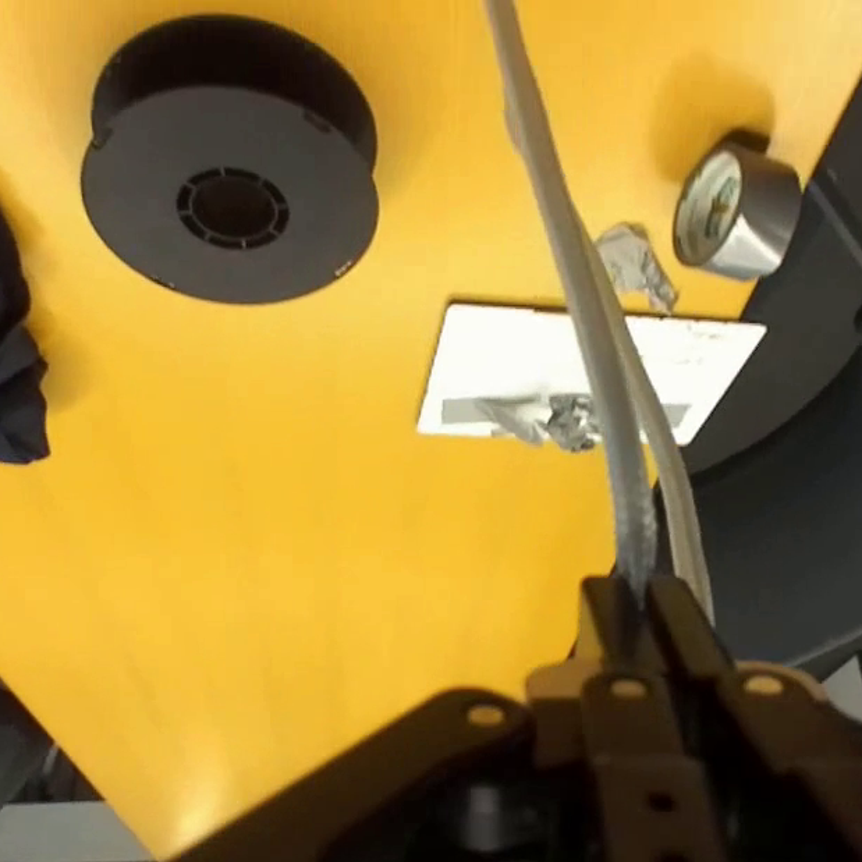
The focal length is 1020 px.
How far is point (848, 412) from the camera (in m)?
1.152
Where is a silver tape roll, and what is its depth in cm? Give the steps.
Location: (735, 216)
Edges: (717, 272), (757, 150)
Apparent span = sqrt((757 - 717)^2 + (272 - 150)^2) = 128 px
Actual span: about 8.8 cm
Distance = focal length * actual span / apparent span = 1020 * 8.8 / 128 = 70.1 cm
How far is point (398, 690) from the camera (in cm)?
179.2
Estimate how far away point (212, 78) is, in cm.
63.3
